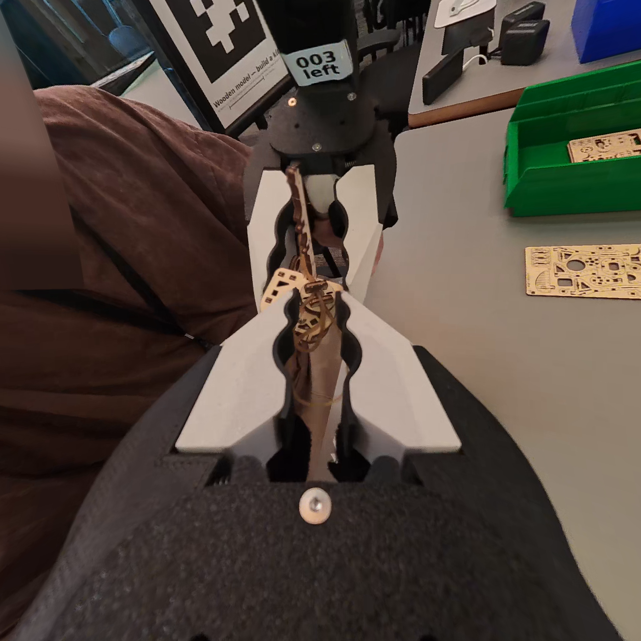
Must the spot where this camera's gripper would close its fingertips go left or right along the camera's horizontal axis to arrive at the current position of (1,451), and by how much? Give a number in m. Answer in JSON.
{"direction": "left", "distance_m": 0.302}

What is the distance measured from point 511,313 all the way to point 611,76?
0.410 metres

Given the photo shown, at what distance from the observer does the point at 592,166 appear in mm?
356

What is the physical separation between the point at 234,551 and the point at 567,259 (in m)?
0.540

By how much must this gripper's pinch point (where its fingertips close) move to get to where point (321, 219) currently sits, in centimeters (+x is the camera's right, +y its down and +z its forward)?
(0.2, -6.6, 6.5)

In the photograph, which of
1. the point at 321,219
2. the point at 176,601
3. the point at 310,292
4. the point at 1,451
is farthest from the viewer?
the point at 1,451

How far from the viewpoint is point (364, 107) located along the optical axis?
0.174 meters

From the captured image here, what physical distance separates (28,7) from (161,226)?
185.61 inches

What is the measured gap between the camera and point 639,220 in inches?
15.54

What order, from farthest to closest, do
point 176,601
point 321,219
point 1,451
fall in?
1. point 1,451
2. point 321,219
3. point 176,601

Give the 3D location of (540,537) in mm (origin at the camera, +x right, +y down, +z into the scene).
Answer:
(40, 39, 49)

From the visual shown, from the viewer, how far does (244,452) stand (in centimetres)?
6.4

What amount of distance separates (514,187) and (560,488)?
0.408 m

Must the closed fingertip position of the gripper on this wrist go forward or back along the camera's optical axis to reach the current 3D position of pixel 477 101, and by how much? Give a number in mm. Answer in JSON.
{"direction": "forward", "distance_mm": 472}

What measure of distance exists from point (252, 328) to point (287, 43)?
163 millimetres

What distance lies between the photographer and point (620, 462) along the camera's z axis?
0.287 m

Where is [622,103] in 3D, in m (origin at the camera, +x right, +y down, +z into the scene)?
(0.493, -0.354, 0.440)

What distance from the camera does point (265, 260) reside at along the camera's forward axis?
16.8 centimetres

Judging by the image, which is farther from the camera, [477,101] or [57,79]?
[57,79]

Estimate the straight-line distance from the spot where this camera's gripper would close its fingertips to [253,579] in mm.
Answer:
124

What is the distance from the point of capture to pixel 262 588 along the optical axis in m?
0.040

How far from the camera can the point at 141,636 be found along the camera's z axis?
1.44 inches

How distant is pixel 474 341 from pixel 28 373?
1.768 ft

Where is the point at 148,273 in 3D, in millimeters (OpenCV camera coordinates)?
(-231, -63, 362)

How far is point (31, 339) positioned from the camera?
27.5 centimetres

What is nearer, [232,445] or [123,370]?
[232,445]

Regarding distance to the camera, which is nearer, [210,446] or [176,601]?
[176,601]
